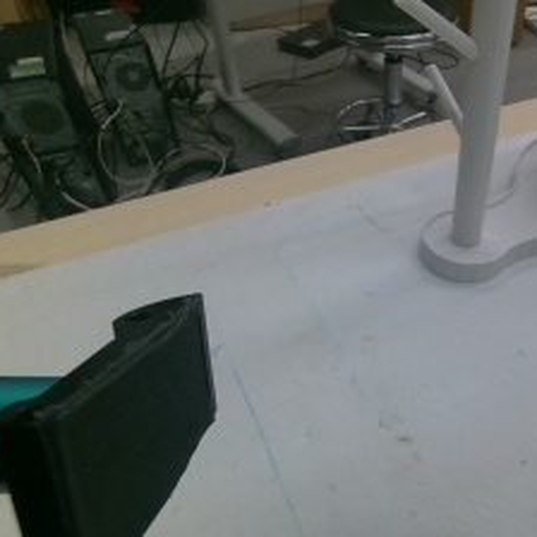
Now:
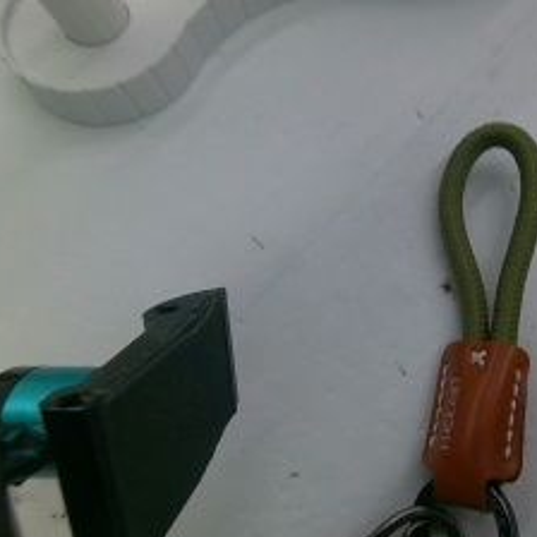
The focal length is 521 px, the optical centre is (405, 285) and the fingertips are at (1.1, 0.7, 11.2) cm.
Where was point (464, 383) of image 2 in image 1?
out of view
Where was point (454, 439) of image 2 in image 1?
out of view
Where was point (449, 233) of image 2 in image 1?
out of view
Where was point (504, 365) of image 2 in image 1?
out of view
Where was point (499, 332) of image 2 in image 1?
out of view
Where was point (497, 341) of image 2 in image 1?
out of view
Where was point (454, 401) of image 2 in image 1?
out of view
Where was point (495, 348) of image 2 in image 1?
out of view
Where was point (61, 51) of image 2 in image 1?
[448, 244]
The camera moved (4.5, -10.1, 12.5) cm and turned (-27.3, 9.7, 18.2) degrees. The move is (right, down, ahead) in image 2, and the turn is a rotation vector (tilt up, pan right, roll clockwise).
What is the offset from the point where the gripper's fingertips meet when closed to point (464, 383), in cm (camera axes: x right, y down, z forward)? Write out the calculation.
Same point in image 1: out of view, so can't triangulate
Estimated depth ~ 12.7 cm
Right of the camera = (x - centre x) * depth / focal length = (464 - 405) * 12.7 / 521 = 1.4 cm
Down from the camera = (y - centre y) * depth / focal length = (383 - 285) * 12.7 / 521 = 2.4 cm
Offset = (right, down, depth) - fingertips = (1.4, 2.4, 12.7) - (1.1, 0.7, 11.2) = (0.3, 1.7, 1.5) cm
If I closed now, would that point be between the fingertips? no
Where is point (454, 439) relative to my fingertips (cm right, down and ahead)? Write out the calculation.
Same point in image 1: out of view, so can't triangulate
Estimated depth ~ 12.2 cm
Right of the camera = (x - centre x) * depth / focal length = (454 - 405) * 12.2 / 521 = 1.1 cm
Down from the camera = (y - centre y) * depth / focal length = (439 - 285) * 12.2 / 521 = 3.6 cm
Offset = (right, down, depth) - fingertips = (1.1, 3.6, 12.2) - (1.1, 0.7, 11.2) = (0.0, 2.9, 1.0) cm
If I closed now, would that point be between the fingertips? no
